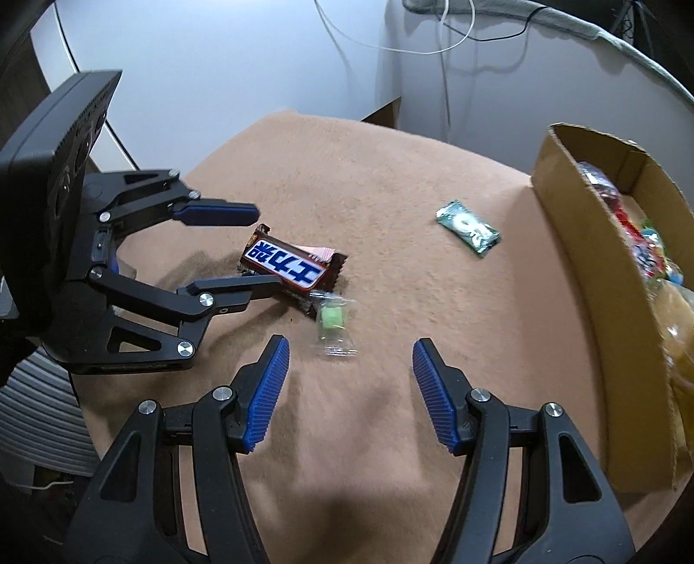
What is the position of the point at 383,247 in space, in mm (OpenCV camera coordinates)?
(23, -17, 178)

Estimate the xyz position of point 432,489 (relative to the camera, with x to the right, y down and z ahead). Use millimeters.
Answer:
(42, 107, 96)

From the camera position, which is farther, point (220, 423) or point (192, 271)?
point (192, 271)

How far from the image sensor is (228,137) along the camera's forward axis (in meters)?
0.334

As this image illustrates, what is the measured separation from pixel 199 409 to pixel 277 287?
3.73 inches

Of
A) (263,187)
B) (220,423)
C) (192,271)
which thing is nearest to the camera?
(220,423)

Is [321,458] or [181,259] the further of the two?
[181,259]

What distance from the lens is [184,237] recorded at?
0.223 meters

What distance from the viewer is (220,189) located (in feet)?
0.834

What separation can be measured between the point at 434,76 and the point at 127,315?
0.733 meters

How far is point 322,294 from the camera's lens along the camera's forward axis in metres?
0.151

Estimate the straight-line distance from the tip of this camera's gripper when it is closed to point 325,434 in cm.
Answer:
5.0

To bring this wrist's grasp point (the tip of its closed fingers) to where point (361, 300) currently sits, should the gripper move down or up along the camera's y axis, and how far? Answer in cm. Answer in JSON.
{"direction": "up", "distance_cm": 2.1}

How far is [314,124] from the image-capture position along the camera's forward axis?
295 mm

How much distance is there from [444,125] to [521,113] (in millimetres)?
220

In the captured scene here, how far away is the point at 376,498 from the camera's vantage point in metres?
0.098

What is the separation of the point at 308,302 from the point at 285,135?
24.0 centimetres

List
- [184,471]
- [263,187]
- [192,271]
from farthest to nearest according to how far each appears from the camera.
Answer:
[263,187] > [192,271] > [184,471]

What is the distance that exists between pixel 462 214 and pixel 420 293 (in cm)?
7.0

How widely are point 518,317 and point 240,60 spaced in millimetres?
444

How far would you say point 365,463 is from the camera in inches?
4.31

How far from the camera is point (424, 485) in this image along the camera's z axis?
9.8 cm

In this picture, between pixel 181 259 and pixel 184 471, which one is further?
pixel 181 259

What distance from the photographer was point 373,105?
1.790 ft

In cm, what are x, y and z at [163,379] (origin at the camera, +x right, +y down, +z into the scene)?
(-13.5, 7.7, 14.8)

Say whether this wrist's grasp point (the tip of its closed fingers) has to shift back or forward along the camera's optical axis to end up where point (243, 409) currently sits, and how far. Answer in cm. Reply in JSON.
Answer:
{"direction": "back", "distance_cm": 5.9}

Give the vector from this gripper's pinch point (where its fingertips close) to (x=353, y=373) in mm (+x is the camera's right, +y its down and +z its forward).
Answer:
(1, 17, 8)
